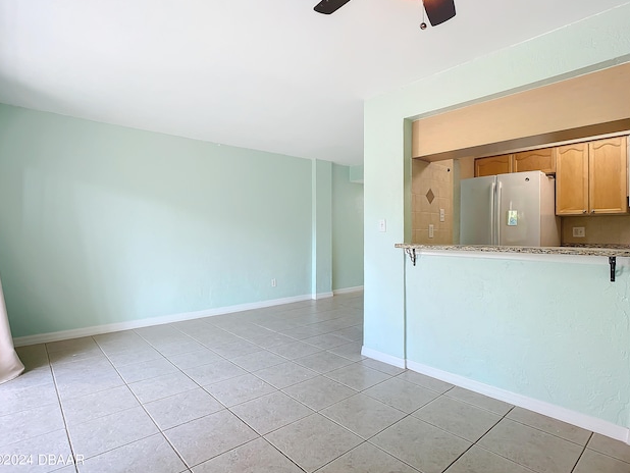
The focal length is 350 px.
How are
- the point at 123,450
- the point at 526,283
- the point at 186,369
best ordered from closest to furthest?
the point at 123,450
the point at 526,283
the point at 186,369

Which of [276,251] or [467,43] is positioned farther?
[276,251]

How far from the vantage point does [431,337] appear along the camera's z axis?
2.74 metres

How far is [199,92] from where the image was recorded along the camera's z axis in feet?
10.0

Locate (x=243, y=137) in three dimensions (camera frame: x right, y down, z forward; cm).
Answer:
(-94, -130, 454)

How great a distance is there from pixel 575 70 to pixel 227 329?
12.8 feet

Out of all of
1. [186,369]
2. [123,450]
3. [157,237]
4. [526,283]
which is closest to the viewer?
[123,450]

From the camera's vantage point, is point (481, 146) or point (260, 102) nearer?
point (481, 146)

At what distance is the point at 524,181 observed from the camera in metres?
3.60

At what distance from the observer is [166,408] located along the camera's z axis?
226cm

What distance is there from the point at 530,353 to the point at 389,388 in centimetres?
97

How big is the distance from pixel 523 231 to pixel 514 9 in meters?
2.33

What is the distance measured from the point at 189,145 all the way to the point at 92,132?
1.08 m

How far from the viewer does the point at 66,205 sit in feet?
12.3

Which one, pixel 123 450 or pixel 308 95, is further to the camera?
pixel 308 95

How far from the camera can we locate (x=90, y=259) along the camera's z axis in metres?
3.89

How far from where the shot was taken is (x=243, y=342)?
3.66m

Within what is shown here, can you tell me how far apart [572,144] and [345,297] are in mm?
3886

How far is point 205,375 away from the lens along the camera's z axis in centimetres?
279

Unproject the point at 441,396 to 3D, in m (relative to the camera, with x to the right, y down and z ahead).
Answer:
(0.89, 1.12, 2.41)

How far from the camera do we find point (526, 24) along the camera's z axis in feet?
6.65

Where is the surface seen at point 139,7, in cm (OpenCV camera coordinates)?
(-96, -125, 191)

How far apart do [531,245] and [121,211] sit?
14.8 feet
